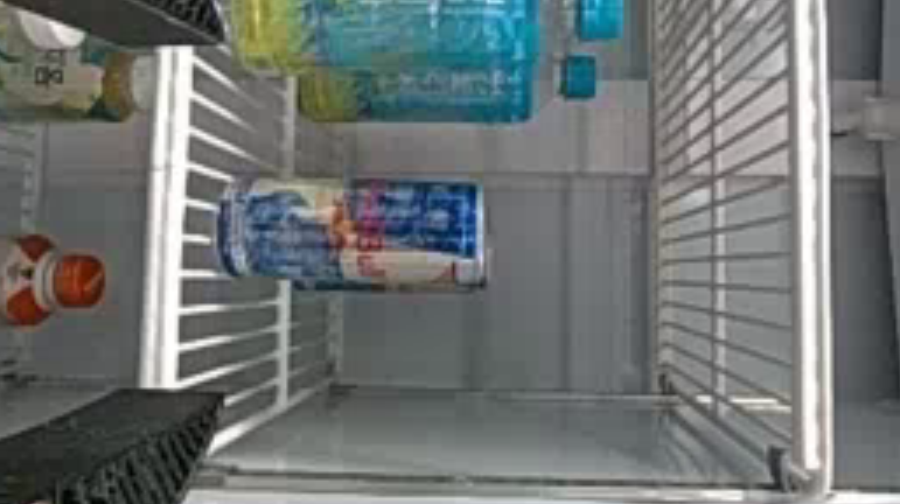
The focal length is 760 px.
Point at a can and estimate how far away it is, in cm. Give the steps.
Pixel: (355, 232)
Endpoints: (215, 234), (481, 234)
Apparent size = 481 - 215 = 266 px
Actual size: about 13.4 cm
Depth = focal length * actual size / apparent size = 760 * 13.4 / 266 = 38.3 cm
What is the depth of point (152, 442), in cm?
14.3
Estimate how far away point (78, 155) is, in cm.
67.9
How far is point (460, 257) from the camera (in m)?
0.380
